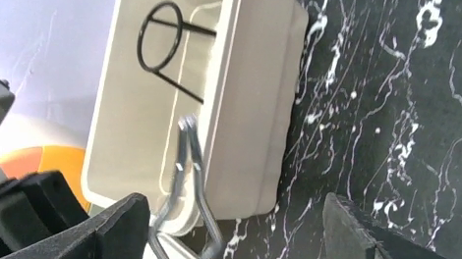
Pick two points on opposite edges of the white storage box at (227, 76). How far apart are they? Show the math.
Actual size: about 22.9 cm
Opposite edges: (106, 55), (294, 88)
Apparent size = sqrt((294 - 106)^2 + (88 - 55)^2) = 191 px
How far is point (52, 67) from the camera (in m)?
0.752
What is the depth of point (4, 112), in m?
0.202
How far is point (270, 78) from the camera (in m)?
0.444
